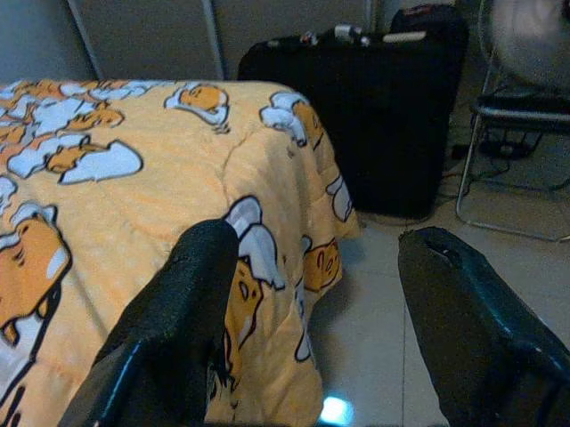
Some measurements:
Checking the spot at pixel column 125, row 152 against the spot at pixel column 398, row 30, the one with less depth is the spot at pixel column 125, row 152.
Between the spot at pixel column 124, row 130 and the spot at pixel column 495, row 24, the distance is 1.025 m.
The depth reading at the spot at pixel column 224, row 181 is 0.554 m.
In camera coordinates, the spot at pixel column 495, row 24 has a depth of 1.017 m.
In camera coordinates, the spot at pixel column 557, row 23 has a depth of 0.936 m.
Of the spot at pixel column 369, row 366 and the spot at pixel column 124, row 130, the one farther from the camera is the spot at pixel column 369, row 366.
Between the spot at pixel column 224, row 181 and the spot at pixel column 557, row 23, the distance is 0.983 m.
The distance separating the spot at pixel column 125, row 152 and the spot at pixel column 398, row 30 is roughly 1.005 m.
